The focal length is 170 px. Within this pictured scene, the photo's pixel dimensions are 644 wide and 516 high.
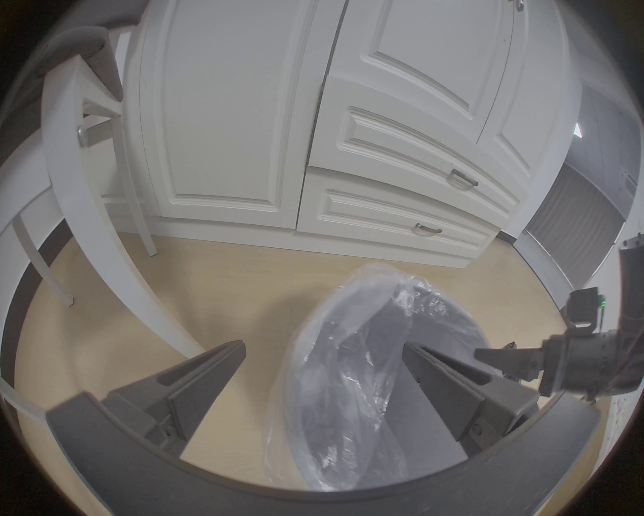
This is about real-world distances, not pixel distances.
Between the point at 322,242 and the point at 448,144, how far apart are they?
422 millimetres

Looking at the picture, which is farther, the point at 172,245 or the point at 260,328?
the point at 172,245

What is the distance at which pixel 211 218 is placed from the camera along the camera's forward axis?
1.358ft

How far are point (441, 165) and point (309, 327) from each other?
1.493 feet

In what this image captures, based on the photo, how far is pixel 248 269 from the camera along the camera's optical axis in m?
0.445

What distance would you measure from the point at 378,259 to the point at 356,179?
0.306 m

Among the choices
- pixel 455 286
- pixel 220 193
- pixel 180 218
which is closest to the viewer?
pixel 220 193

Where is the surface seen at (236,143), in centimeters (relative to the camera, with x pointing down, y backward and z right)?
(-23.6, -29.7, -17.6)

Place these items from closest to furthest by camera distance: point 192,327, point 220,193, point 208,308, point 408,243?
point 192,327
point 208,308
point 220,193
point 408,243

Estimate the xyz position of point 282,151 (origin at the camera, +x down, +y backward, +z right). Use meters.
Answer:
(-0.221, -0.321, -0.081)

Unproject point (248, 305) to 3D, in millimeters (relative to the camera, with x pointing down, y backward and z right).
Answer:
(107, -374, -169)

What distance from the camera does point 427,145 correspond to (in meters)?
0.307

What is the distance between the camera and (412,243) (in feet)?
1.761

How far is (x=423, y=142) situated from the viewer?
0.991ft

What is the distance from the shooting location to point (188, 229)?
0.439 meters

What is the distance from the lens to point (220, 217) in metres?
0.415

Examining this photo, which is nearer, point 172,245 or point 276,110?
point 276,110

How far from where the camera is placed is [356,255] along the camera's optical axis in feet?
1.867

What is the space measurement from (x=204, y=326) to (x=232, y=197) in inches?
11.99

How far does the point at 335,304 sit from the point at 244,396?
0.880 feet

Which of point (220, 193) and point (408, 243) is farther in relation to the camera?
point (408, 243)

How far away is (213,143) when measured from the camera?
28.6 cm

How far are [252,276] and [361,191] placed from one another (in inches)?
13.74
